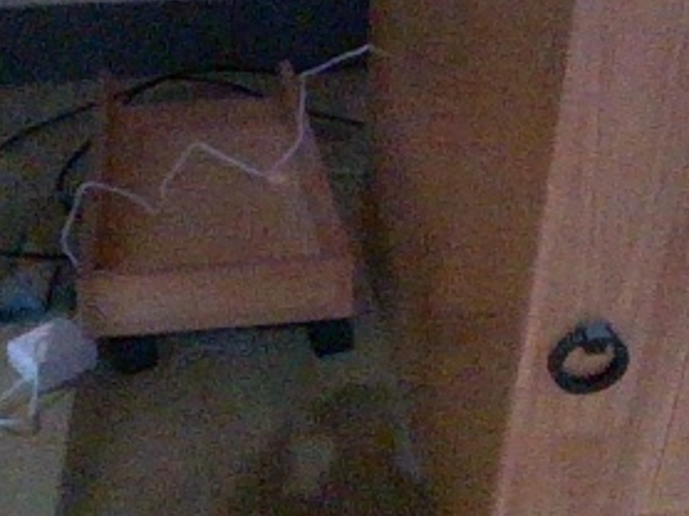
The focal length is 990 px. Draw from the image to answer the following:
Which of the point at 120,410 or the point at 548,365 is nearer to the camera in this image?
the point at 548,365

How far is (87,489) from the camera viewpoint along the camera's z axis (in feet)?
2.648

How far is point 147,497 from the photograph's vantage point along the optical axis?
0.803 metres

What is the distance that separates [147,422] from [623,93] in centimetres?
55.7

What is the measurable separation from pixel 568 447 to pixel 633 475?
4.9cm

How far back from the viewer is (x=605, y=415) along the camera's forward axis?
544 mm

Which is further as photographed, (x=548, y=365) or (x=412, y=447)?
(x=412, y=447)

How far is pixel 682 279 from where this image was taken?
49.9cm

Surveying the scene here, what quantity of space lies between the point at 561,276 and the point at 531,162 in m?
0.060

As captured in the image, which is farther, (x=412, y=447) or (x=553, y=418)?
(x=412, y=447)

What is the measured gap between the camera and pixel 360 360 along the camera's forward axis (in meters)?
0.915

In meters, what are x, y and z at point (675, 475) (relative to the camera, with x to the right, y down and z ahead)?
(0.188, 0.123, 0.577)

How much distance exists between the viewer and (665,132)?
1.476ft

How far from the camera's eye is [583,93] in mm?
427

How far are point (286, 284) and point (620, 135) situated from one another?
0.473 m

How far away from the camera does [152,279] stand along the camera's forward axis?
0.861 m

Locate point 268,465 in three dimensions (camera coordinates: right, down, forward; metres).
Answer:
(-0.064, 0.172, 0.829)

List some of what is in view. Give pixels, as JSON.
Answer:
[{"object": "wheeled trolley", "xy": [219, 236]}]
